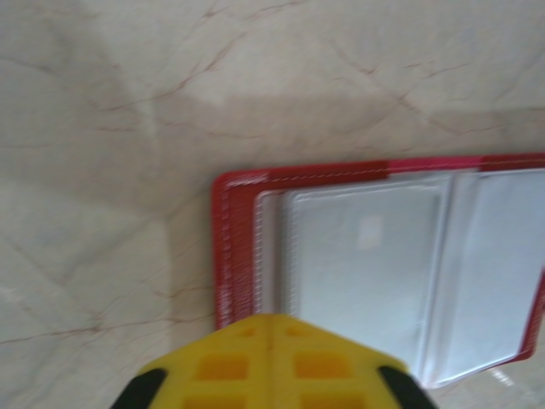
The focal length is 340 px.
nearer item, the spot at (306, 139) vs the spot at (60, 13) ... spot at (60, 13)
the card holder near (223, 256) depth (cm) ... 9.5
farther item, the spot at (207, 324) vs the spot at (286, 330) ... spot at (207, 324)
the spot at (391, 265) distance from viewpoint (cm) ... 11.3
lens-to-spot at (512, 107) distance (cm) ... 12.6
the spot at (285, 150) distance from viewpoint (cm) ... 9.8
